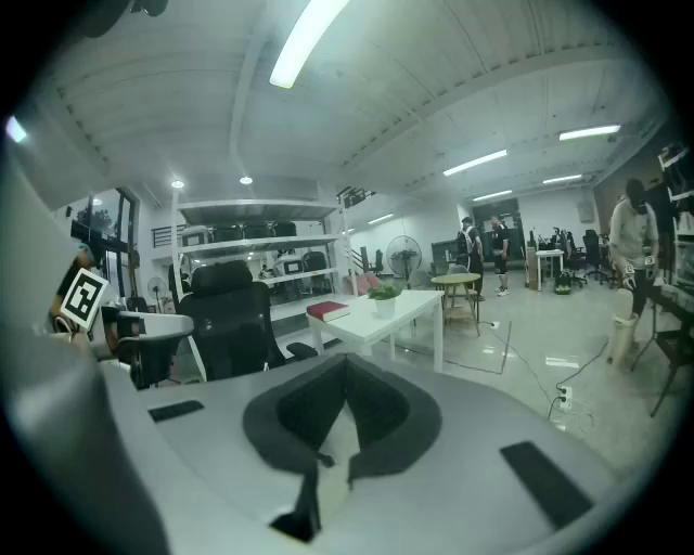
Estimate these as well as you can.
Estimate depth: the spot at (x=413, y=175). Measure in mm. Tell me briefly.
From the viewpoint of this photo, the spot at (x=413, y=175) is 3280 mm away.
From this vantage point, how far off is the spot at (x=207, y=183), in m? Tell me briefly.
The distance between the lens and the spot at (x=207, y=183) is 1.980 m.
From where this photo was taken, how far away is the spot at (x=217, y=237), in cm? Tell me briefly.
The depth of the spot at (x=217, y=237) is 136.8 cm.
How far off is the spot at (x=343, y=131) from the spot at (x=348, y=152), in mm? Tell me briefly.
Between the spot at (x=348, y=152) and the spot at (x=343, y=131), the distance is 495 mm.
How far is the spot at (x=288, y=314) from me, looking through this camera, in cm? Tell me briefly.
In this image, the depth of the spot at (x=288, y=314) is roughly 165.6 cm.
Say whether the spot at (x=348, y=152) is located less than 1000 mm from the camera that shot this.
No
